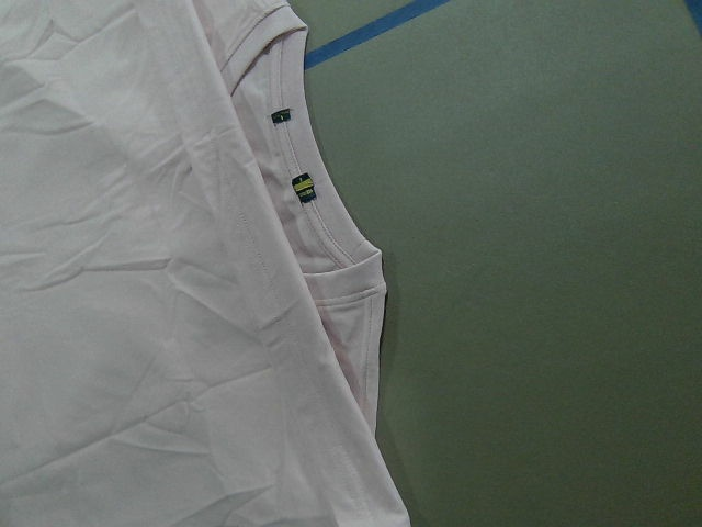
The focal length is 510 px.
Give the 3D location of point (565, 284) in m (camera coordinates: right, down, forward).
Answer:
(0.115, 0.012, 0.274)

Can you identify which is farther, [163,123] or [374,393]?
[163,123]

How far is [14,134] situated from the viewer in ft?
1.269

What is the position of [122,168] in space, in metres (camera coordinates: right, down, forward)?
(-0.161, -0.065, 0.356)

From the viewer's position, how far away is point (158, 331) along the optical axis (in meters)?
0.340

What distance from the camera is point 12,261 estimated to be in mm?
378

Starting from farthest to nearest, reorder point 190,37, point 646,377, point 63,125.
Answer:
point 63,125
point 190,37
point 646,377

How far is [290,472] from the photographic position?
308 mm

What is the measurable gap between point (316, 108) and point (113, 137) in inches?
5.99

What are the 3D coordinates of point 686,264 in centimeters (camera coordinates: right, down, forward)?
(17.0, 0.1, 25.8)

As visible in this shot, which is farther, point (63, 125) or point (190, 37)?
point (63, 125)

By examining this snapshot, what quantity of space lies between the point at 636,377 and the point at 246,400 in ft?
0.731

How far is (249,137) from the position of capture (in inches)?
13.07

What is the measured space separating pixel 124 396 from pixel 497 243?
263 millimetres

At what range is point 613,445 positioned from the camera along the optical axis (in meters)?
0.261

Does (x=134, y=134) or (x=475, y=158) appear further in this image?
(x=134, y=134)

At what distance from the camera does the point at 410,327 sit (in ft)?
0.967

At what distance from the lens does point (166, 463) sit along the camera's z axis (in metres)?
0.331

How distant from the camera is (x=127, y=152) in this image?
355 mm

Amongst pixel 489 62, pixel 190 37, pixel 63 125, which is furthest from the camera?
pixel 63 125

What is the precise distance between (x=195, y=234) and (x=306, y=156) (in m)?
0.090

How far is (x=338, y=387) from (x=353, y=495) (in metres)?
0.063

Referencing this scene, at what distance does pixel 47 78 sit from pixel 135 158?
0.355 ft
